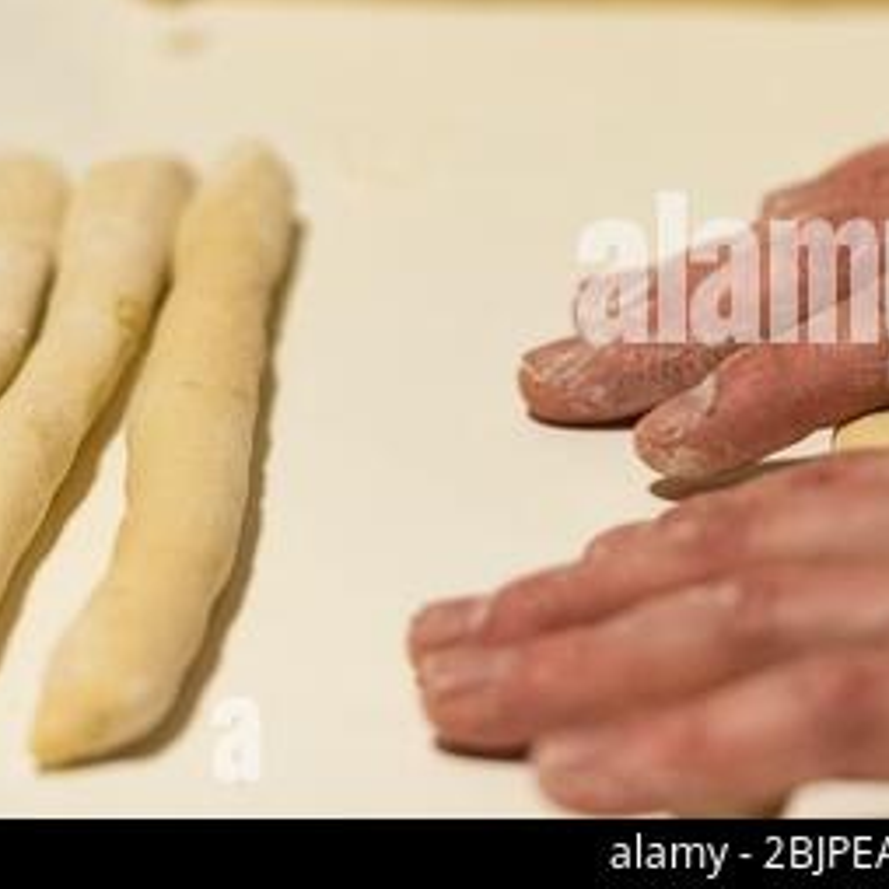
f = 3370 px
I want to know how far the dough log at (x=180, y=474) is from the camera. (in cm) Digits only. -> 64.7
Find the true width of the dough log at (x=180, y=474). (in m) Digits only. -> 0.024
